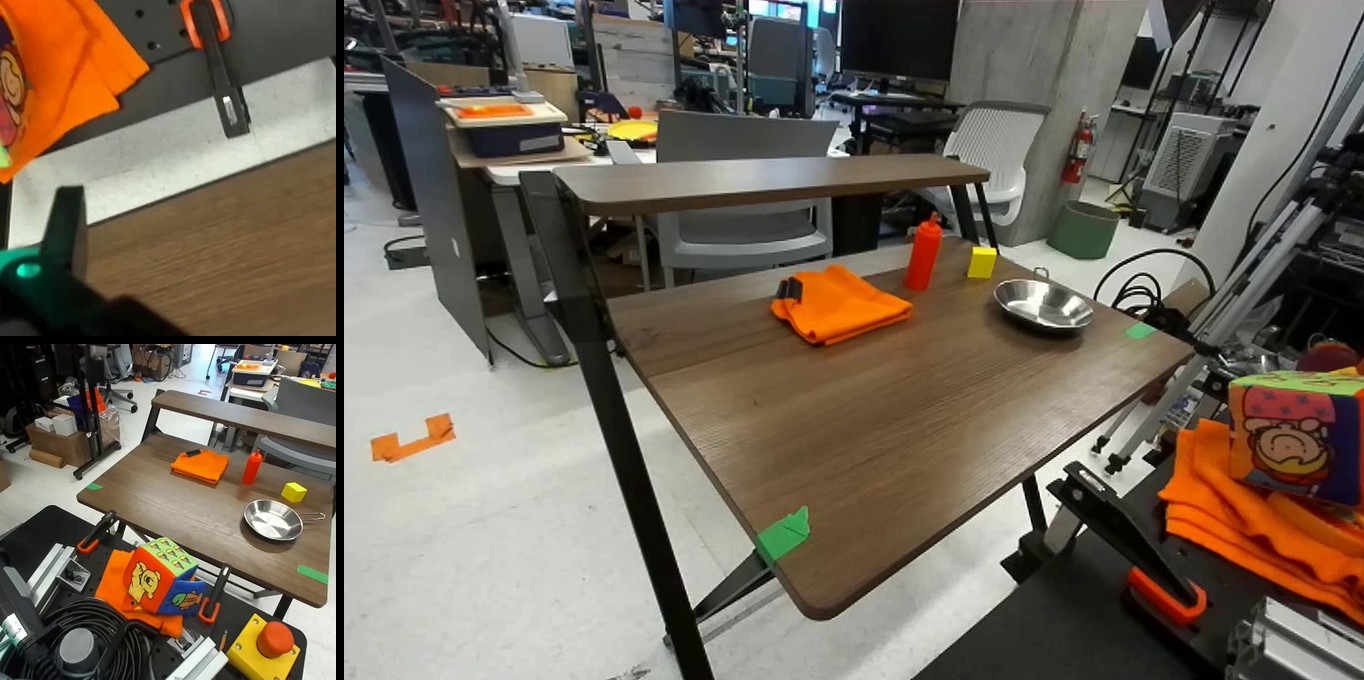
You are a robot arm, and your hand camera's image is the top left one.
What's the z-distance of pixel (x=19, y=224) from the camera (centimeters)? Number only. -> 124.0
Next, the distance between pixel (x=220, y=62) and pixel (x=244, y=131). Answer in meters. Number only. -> 0.050
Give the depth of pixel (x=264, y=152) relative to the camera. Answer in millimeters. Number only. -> 1154
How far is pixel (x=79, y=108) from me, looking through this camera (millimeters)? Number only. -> 454
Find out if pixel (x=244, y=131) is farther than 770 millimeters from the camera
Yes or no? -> no
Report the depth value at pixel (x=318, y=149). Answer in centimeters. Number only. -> 47.6
